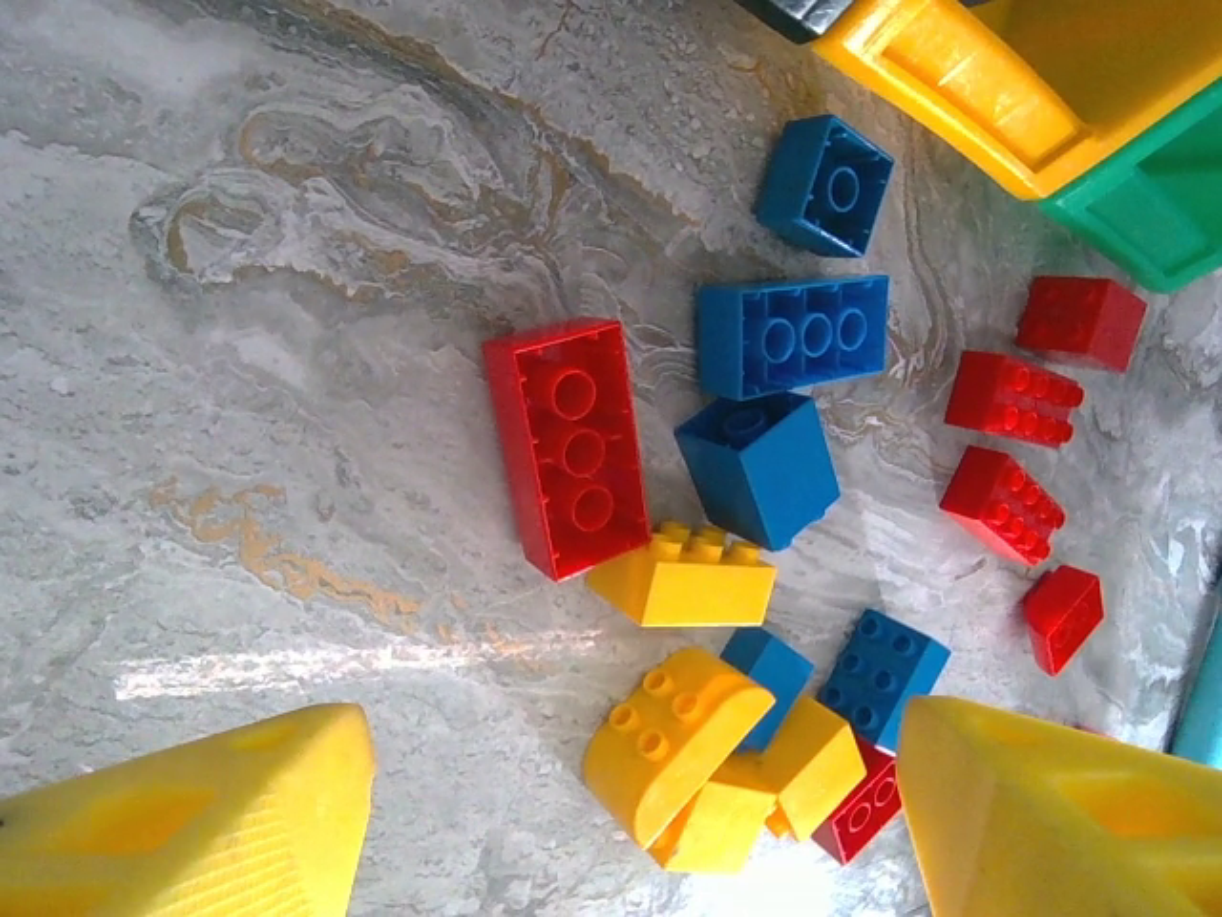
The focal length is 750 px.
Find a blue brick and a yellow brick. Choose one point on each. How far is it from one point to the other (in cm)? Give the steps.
Blue brick: pixel (825, 182), depth ~ 22.2 cm
Yellow brick: pixel (690, 577), depth ~ 21.5 cm
Difference across the image ~ 12.3 cm
Depth difference = 22.2 - 21.5 = 0.7 cm
Straight-line distance = sqrt(difference across the image**2 + depth difference**2) = sqrt(12.3**2 + 0.7**2) = 12.3 cm
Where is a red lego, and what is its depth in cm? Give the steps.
Pixel: (558, 381)
Edges: (549, 327), (596, 563)
Span in pixels = sqrt((596 - 549)**2 + (563 - 327)**2) = 241 px
Real span ~ 6.5 cm
Distance = focal length * real span / span in pixels = 750 * 6.5 / 241 = 20.2 cm
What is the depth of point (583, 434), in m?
0.198
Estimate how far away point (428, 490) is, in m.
0.199
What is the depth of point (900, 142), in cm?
26.4
